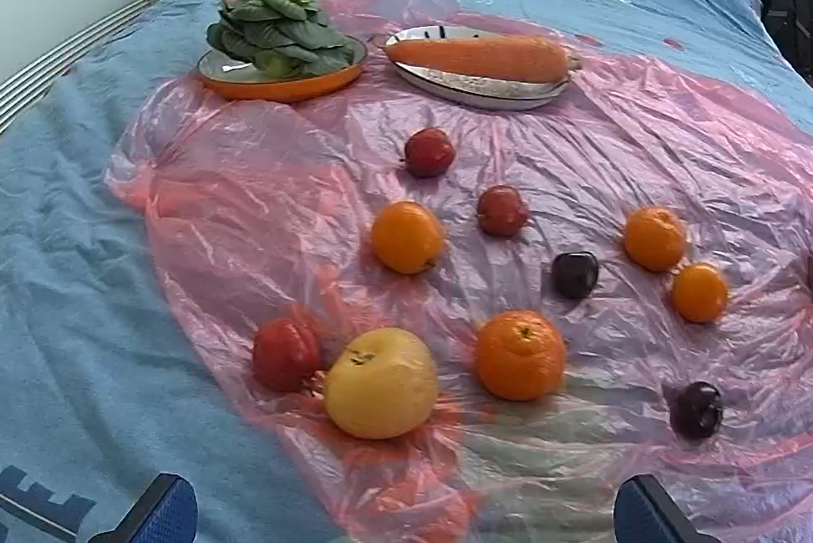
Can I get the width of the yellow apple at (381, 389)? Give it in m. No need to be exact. 0.05 m.
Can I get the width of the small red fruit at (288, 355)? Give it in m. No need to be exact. 0.03 m.
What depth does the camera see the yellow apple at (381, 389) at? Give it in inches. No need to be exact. 8 in.
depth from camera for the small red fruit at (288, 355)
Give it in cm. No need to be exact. 23 cm.
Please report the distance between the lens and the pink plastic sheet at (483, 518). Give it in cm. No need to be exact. 20 cm.
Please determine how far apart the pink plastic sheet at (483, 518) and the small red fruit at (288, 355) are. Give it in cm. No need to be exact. 11 cm.
